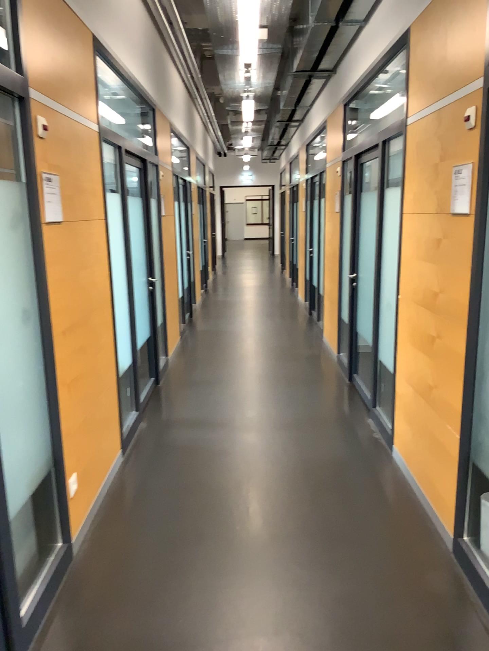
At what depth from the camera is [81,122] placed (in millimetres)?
2859

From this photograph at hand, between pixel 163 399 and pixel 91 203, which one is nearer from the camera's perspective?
pixel 91 203

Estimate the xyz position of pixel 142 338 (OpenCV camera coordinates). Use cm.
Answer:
(-79, 16, 425)

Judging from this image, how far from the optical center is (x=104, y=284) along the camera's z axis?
325cm

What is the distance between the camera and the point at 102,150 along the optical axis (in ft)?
10.6

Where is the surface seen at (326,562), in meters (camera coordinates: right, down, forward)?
(0.38, 1.13, 2.50)

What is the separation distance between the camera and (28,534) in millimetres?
2354

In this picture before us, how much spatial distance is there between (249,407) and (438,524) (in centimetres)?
205

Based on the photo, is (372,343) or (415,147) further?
(372,343)

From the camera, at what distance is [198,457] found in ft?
11.8

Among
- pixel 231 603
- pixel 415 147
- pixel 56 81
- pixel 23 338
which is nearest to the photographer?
pixel 23 338

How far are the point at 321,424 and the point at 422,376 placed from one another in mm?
1388

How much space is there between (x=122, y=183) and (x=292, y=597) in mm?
2756

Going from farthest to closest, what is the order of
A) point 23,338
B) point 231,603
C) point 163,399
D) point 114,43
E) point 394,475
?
point 163,399 > point 114,43 > point 394,475 > point 231,603 > point 23,338

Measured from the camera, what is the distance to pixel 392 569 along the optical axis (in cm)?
244

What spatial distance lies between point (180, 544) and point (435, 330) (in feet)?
5.37

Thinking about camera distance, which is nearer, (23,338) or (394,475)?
(23,338)

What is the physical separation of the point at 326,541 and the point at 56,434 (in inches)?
54.7

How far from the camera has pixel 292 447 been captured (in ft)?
12.2

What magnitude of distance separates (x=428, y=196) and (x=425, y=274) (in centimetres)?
40

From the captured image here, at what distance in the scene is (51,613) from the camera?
7.25ft

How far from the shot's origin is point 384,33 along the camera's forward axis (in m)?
3.58

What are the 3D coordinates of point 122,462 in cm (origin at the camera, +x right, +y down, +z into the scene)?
(-79, 94, 351)
